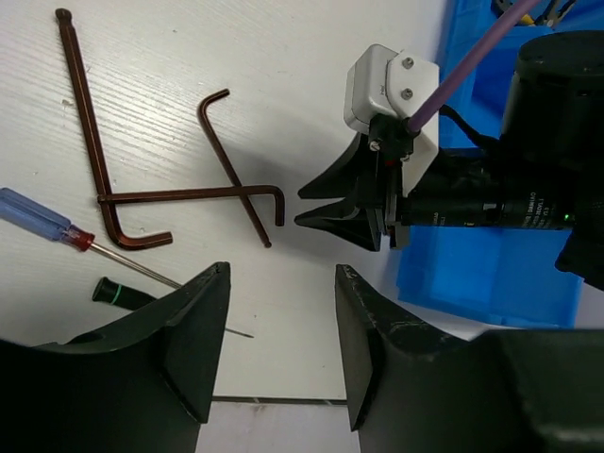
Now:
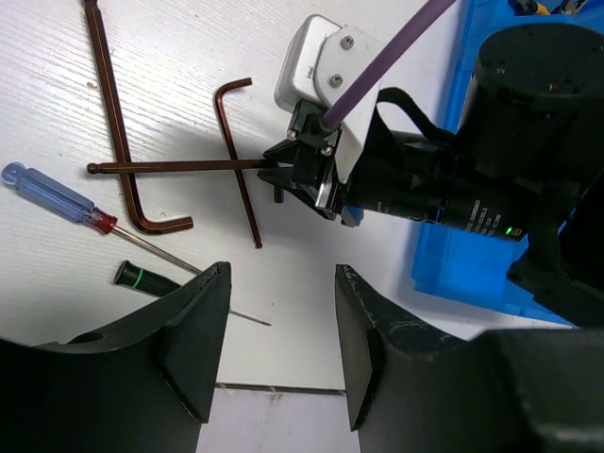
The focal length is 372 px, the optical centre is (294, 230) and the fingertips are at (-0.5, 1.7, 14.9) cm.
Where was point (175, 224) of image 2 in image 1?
[154, 239]
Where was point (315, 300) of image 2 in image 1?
[302, 311]
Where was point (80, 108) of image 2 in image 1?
[56, 125]
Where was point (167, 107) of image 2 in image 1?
[145, 122]
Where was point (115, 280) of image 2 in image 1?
[93, 297]
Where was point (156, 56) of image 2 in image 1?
[133, 72]
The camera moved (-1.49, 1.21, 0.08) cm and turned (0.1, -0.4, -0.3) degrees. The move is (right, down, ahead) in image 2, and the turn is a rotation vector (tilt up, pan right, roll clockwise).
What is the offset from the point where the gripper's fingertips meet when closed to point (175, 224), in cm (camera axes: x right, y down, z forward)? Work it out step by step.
Match in image 1: (154, 239)
Lens distortion: small
With the camera's turn undone = (154, 239) rotated by (-0.1, 0.4, 0.3) degrees = (157, 239)
Shift in x = 157 - 175 = -18 px
Pixels from centre = 157 - 294 = -137 px
Depth = (focal length * move right - pixels from centre * move ahead) / shift = (372 * (-1.49) - (-137) * 0.08) / (-18) = (-554.28 - (-10.96)) / (-18) = -543.32 / (-18) = 30.2 cm
Right of the camera = (x - centre x) * depth / focal length = (175 - 294) * 30.2 / 372 = -9.7 cm
Down from the camera = (y - centre y) * depth / focal length = (224 - 230) * 30.2 / 372 = -0.5 cm
Offset = (right, down, depth) - fingertips = (-9.7, -0.5, 30.2) - (-0.5, 1.7, 14.9) = (-9.2, -2.2, 15.3) cm
Between the fingers? no
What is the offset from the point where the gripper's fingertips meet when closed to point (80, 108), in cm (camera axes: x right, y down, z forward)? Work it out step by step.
Match in image 1: (56, 125)
Lens distortion: small
With the camera's turn undone = (56, 125) rotated by (-0.1, 0.4, 0.3) degrees = (60, 125)
Shift in x = 60 - 80 = -20 px
Pixels from centre = 60 - 294 = -234 px
Depth = (focal length * move right - pixels from centre * move ahead) / shift = (372 * (-1.49) - (-234) * 0.08) / (-20) = (-554.28 - (-18.72)) / (-20) = -535.56 / (-20) = 26.8 cm
Right of the camera ~ -15.7 cm
Down from the camera ~ -8.9 cm
Offset = (right, down, depth) - fingertips = (-15.7, -8.9, 26.8) - (-0.5, 1.7, 14.9) = (-15.2, -10.6, 11.9) cm
Between the fingers? no
